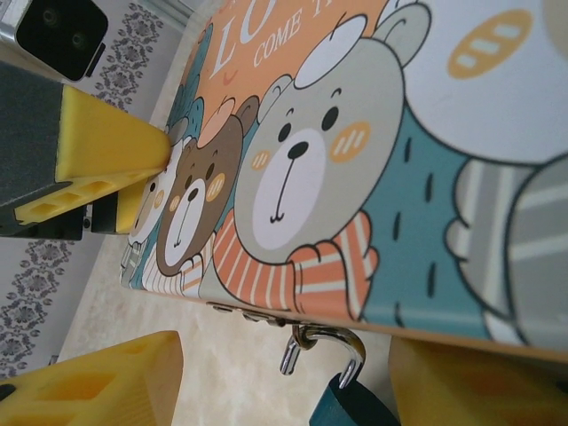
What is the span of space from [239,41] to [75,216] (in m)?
0.137

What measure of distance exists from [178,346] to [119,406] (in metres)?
0.031

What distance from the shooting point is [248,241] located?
0.065m

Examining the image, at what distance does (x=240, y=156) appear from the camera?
8.1 cm

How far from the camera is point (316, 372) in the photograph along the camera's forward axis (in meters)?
0.138

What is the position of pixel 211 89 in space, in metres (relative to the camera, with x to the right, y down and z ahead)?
(-0.025, -0.044, 0.120)

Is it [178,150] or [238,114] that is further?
[178,150]

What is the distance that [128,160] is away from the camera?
12.7cm

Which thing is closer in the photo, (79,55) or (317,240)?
(317,240)

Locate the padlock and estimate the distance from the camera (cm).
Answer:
(351, 410), 10.0 cm

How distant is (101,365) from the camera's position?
71mm

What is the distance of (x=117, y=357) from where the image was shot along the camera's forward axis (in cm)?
7.4

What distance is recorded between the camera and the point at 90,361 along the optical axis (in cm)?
7.3

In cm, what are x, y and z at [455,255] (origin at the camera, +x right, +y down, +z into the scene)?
(1.6, 0.4, 3.2)

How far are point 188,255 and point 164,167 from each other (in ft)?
0.202

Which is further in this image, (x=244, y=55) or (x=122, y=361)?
(x=244, y=55)

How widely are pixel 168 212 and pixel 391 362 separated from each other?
8.1 centimetres

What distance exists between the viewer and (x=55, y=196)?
0.413 feet
